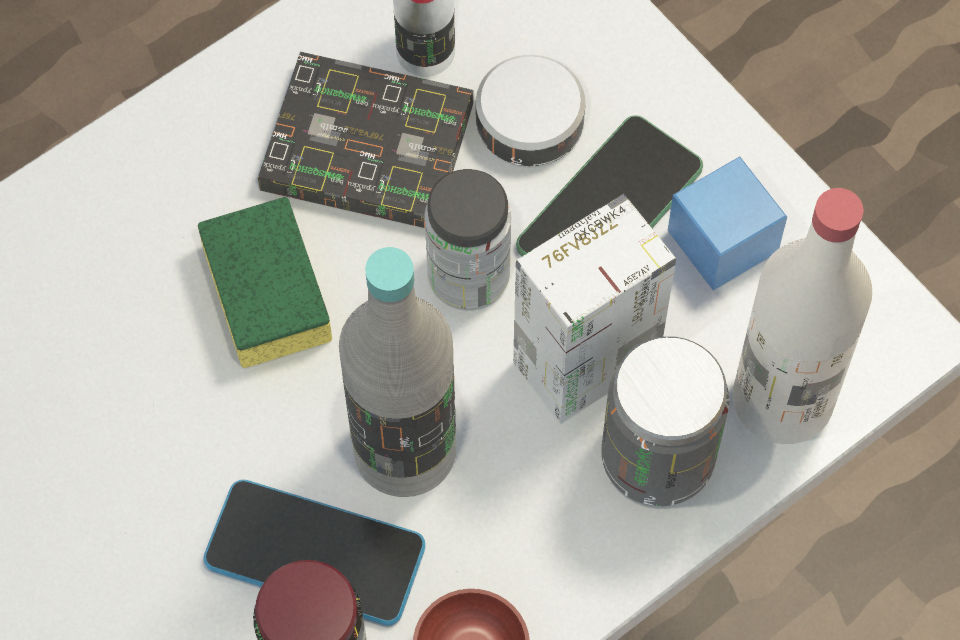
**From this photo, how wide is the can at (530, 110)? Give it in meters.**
Roughly 0.08 m.

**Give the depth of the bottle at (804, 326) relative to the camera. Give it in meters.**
Roughly 1.54 m.

